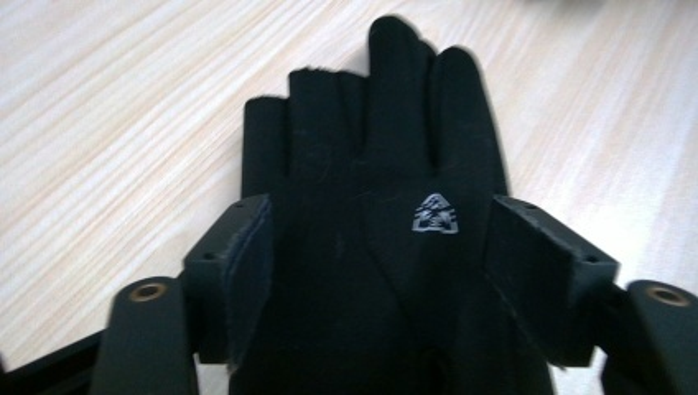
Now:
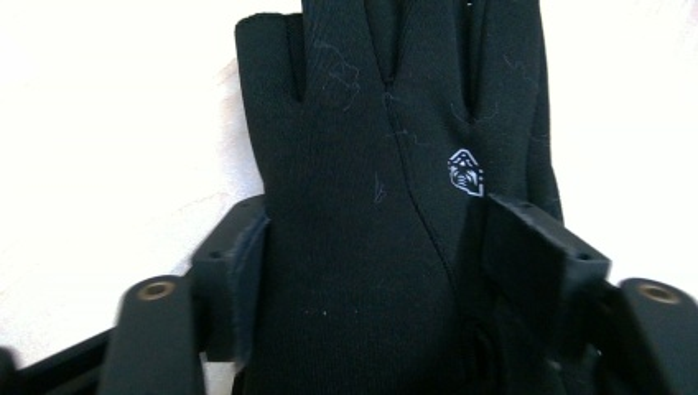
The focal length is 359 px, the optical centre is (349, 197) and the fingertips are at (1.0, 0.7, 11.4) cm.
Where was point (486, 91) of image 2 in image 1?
[445, 147]
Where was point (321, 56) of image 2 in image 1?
[302, 139]
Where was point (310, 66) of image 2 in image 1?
[294, 146]
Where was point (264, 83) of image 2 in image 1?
[262, 154]
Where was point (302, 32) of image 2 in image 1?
[290, 116]
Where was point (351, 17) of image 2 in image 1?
[328, 103]
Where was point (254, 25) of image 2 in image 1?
[258, 105]
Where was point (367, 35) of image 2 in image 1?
[341, 116]
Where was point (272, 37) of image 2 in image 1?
[272, 116]
